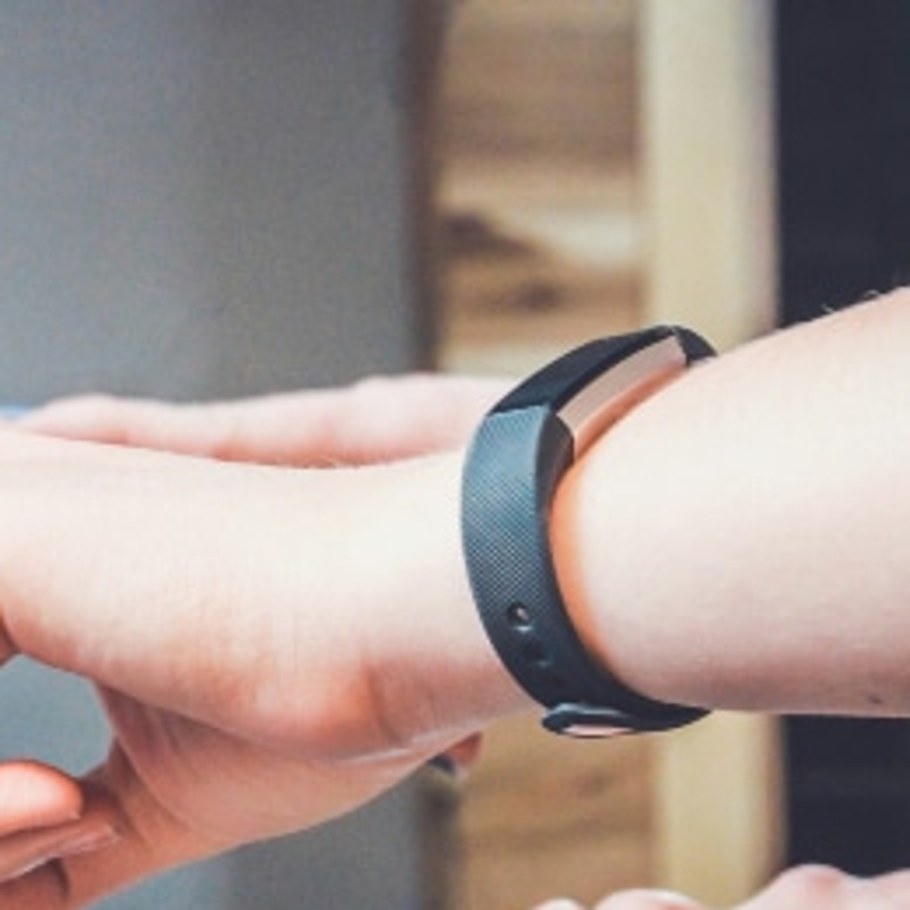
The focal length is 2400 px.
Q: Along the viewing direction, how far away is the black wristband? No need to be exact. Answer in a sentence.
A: The distance from the camera to the black wristband comes out to 16 inches.
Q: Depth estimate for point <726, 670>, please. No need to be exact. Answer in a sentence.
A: Measured from the camera, point <726, 670> is 16 inches away.
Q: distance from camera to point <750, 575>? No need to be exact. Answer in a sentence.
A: In this image, the depth of point <750, 575> is roughly 15 inches.
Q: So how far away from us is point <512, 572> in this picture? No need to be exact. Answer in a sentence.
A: Point <512, 572> is at a depth of 16 inches.
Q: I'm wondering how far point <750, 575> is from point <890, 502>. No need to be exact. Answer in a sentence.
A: The straight-line distance between point <890, 502> and point <750, 575> is 1 inch.
